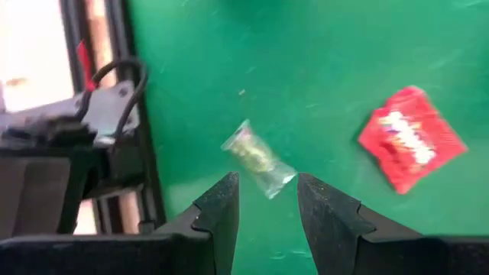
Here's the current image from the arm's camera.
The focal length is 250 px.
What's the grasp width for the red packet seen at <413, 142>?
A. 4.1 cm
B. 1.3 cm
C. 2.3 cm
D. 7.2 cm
D
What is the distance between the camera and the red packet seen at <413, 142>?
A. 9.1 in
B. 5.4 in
A
